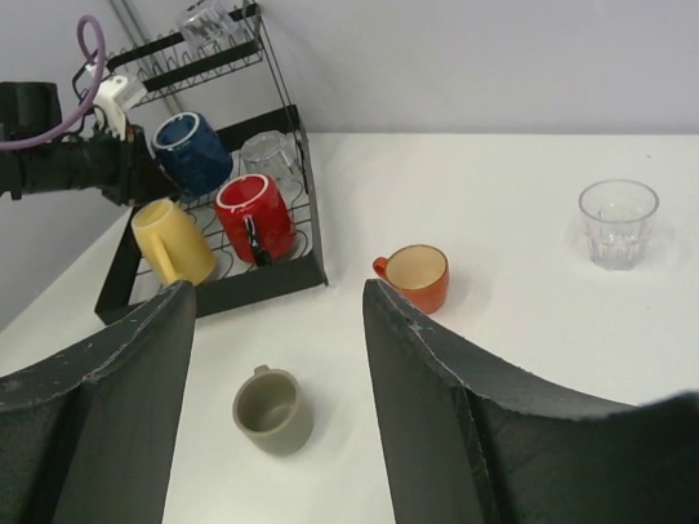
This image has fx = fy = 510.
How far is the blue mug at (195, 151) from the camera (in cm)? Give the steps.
True span ≈ 8.4 cm
Endpoints: (167, 174), (217, 134)
Apparent span = √((217 − 167)² + (174 − 134)²) = 64 px
Depth = focal length × true span ÷ apparent span = 510 × 8.4 ÷ 64 = 66.9 cm
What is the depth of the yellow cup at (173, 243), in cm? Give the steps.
True span ≈ 7.6 cm
Endpoints: (147, 261), (198, 228)
Apparent span = √((198 − 147)² + (261 − 228)²) = 61 px
Depth = focal length × true span ÷ apparent span = 510 × 7.6 ÷ 61 = 63.5 cm
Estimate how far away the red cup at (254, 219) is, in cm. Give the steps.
True span ≈ 8.0 cm
Endpoints: (226, 233), (284, 205)
Apparent span = √((284 − 226)² + (233 − 205)²) = 64 px
Depth = focal length × true span ÷ apparent span = 510 × 8.0 ÷ 64 = 63.8 cm
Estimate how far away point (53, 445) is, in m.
0.058
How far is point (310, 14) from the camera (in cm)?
77.0
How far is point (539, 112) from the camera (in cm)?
68.3
